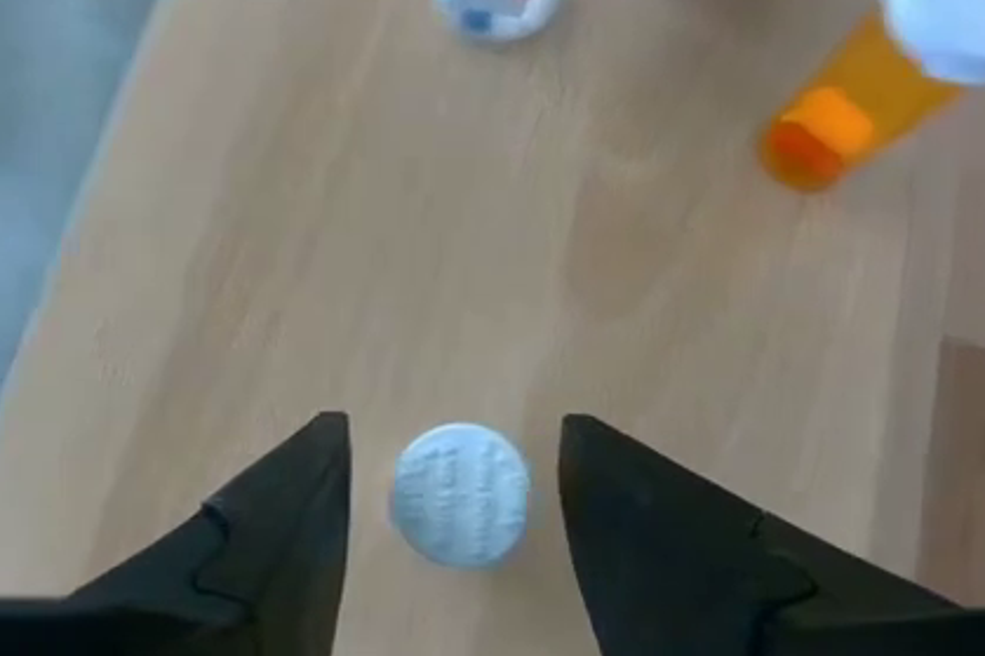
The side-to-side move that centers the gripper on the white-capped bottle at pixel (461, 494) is 0.2 centimetres to the left.
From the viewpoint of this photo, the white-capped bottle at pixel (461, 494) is 9.7 centimetres away.
